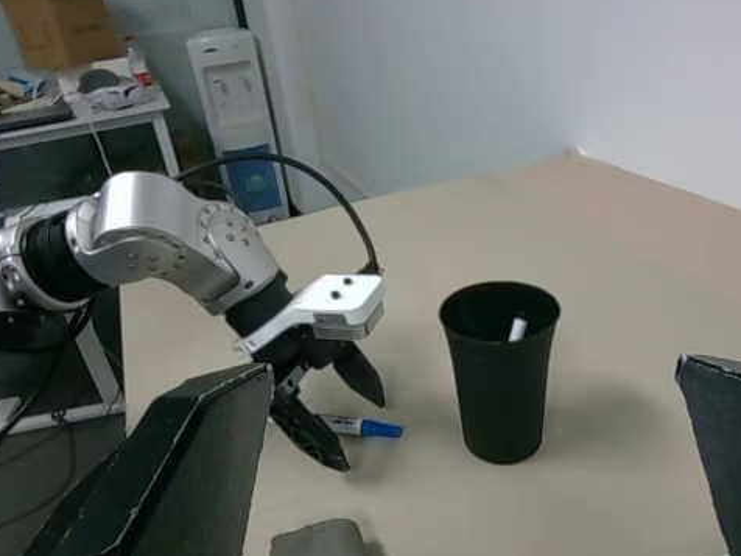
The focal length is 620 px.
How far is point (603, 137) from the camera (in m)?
0.955
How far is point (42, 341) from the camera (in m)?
0.429
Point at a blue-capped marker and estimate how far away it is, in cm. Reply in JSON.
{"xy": [352, 425], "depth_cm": 48.2}
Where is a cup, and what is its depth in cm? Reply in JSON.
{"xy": [500, 374], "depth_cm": 39.3}
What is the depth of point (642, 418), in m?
0.457
